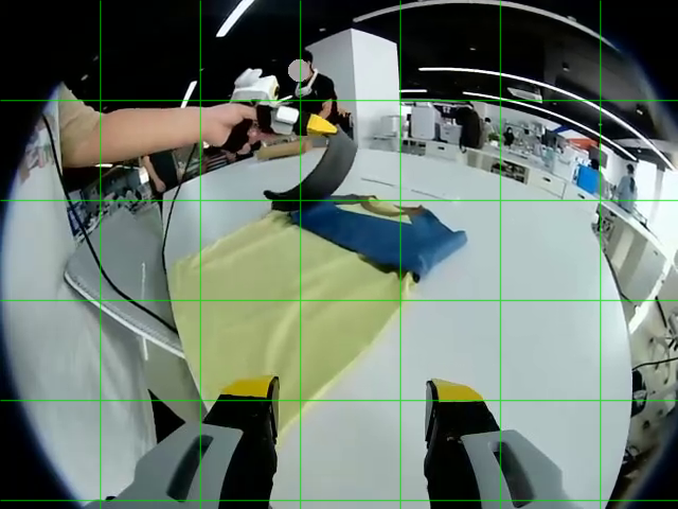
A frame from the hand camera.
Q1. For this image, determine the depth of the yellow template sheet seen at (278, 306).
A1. about 23 centimeters

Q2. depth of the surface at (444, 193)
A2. about 52 centimeters

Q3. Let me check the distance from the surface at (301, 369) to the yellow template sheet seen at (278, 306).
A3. about 8 centimeters

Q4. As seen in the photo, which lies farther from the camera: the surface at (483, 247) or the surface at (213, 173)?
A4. the surface at (213, 173)

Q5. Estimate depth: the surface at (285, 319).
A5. about 22 centimeters

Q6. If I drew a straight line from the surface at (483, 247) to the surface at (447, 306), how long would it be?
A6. about 16 centimeters

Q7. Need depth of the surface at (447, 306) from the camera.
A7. about 22 centimeters

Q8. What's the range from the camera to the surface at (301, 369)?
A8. about 17 centimeters

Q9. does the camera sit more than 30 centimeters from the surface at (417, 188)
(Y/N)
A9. Y

